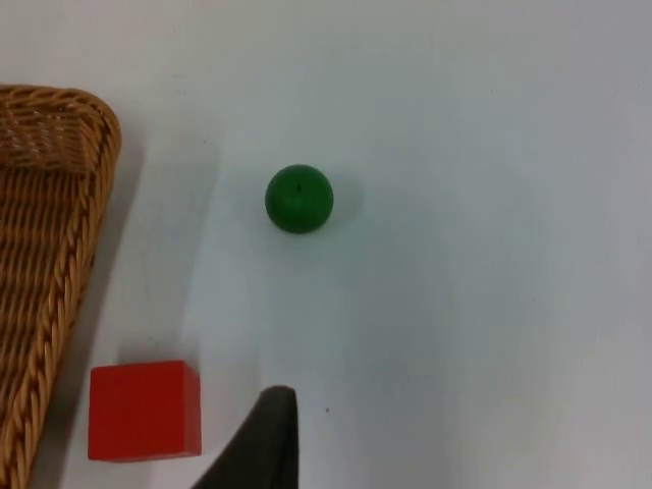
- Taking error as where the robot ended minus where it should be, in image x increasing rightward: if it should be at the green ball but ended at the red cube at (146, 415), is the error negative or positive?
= negative
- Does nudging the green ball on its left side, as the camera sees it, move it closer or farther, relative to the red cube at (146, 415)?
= farther
